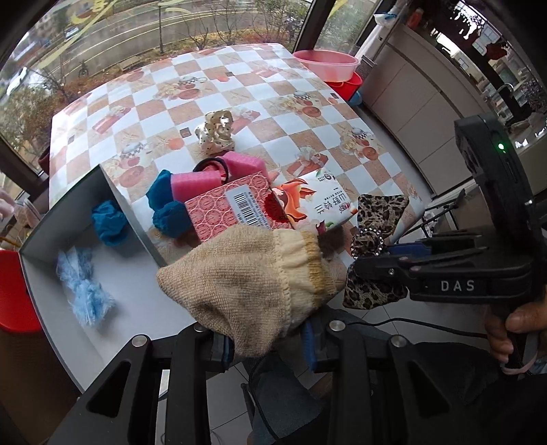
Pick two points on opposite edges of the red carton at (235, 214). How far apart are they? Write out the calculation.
Actual span ≈ 7.5 cm
Edges: (196, 231), (276, 198)
Apparent span = √((276 − 196)² + (231 − 198)²) = 87 px
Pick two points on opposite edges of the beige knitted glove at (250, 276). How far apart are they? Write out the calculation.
Actual span ≈ 5.1 cm
Edges: (216, 236), (293, 327)
Apparent span = √((293 − 216)² + (327 − 236)²) = 119 px
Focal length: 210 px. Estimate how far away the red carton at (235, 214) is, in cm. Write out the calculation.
Depth = focal length × actual span / apparent span = 210 × 7.5 / 87 = 18.1 cm
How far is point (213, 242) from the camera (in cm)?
8.9
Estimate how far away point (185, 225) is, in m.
0.283
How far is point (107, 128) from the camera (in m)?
0.319
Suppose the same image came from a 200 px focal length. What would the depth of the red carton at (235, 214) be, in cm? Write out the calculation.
Depth = focal length × actual span / apparent span = 200 × 7.5 / 87 = 17.2 cm
